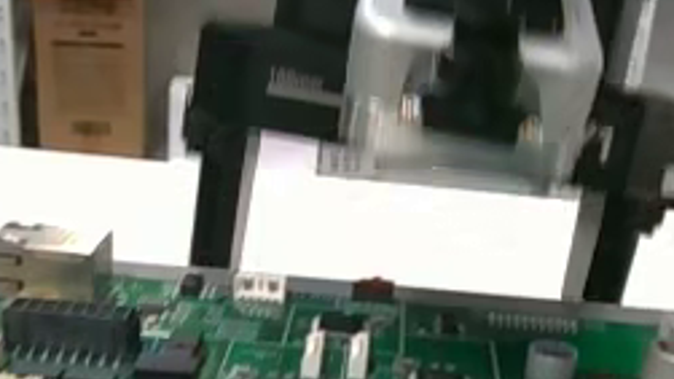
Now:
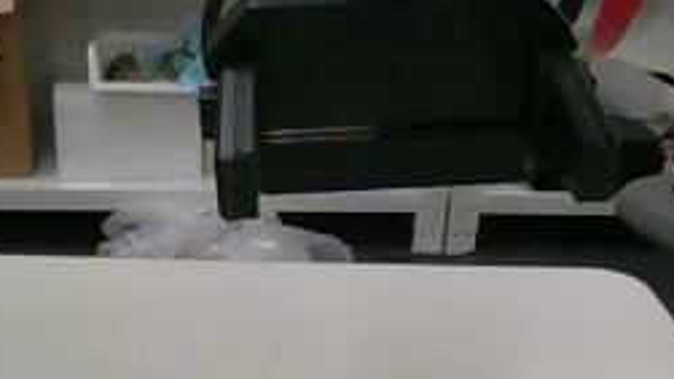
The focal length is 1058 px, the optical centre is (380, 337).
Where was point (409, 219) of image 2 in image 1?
hidden
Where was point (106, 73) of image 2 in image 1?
hidden
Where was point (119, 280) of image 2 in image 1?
[170, 189]
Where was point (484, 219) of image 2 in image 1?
hidden
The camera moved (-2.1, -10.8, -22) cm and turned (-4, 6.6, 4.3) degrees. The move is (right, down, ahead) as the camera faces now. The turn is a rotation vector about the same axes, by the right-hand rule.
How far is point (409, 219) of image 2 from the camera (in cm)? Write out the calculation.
Same point in image 1: hidden, so can't triangulate
Depth ≈ 280.4 cm
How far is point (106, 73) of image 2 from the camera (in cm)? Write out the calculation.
Same point in image 1: hidden, so can't triangulate
Depth ≈ 256.5 cm
